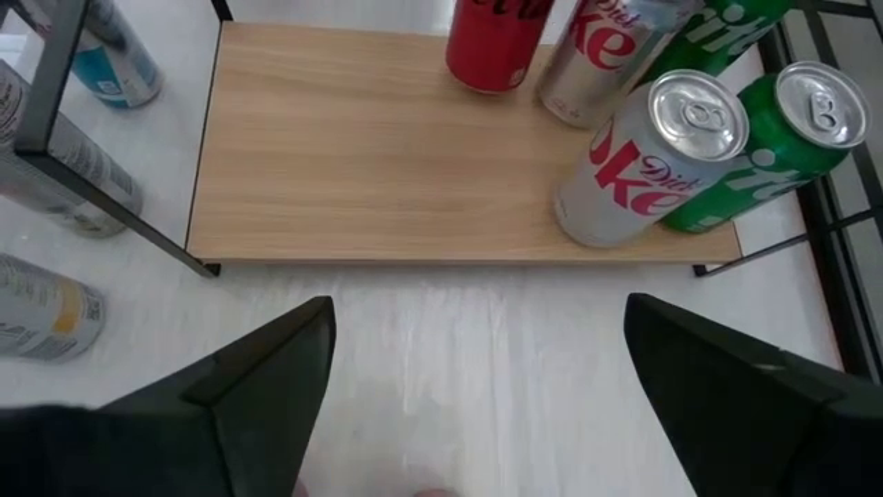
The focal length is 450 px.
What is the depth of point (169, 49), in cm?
38.7
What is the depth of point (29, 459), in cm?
3.7
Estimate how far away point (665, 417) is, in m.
0.091
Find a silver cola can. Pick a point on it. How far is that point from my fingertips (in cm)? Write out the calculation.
Where the fingertips would meet: pixel (479, 322), depth ≈ 10.9 cm
Silver cola can: pixel (667, 145), depth ≈ 21.7 cm
Ahead = object depth - fingertip depth = 21.7 - 10.9 = 10.8 cm
Right of the fingertips ≈ 10.2 cm
Down from the fingertips ≈ -6.8 cm
Straight-line distance = √(ahead² + right² + down²) = √(10.8² + 10.2² + (-6.8)²) = 16.3 cm
